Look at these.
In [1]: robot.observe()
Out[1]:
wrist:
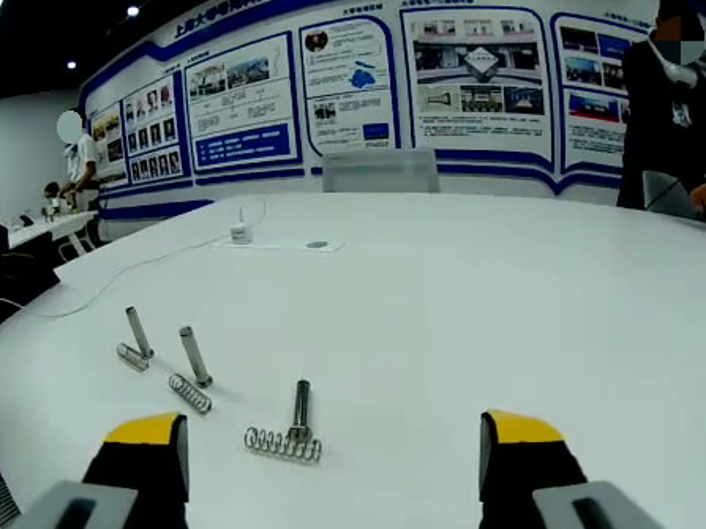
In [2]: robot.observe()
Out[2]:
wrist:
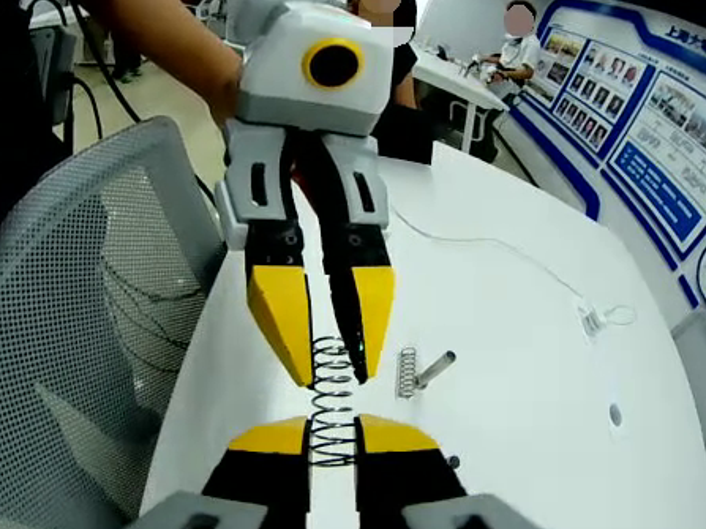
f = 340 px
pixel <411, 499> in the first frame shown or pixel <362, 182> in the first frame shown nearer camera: pixel <411, 499> in the first frame shown
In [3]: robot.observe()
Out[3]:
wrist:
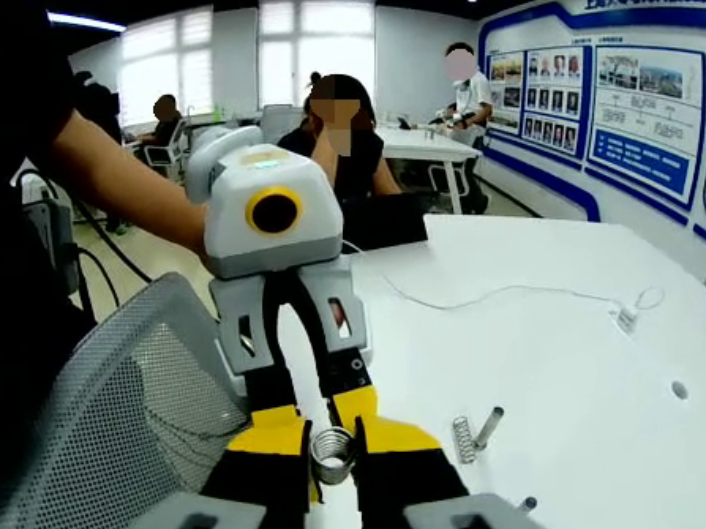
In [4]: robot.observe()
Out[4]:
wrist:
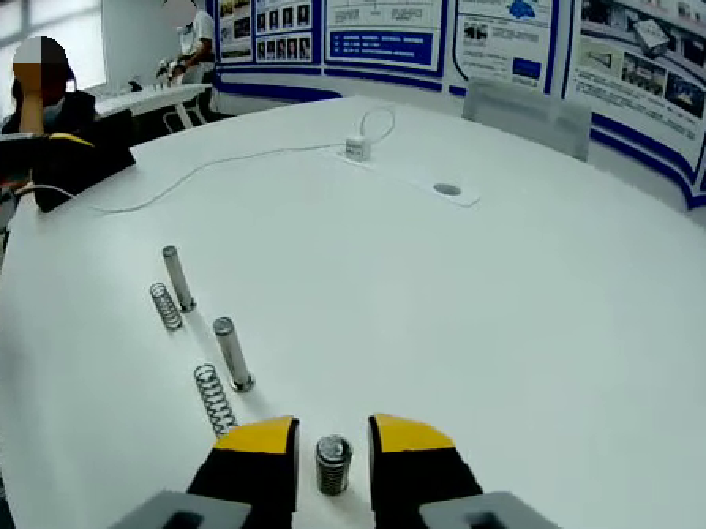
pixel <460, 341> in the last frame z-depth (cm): 24.1
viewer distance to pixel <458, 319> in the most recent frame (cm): 26.0
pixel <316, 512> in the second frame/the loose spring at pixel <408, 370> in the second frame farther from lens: loose spring at pixel <408, 370> in the second frame
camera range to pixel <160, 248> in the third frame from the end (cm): 27.9
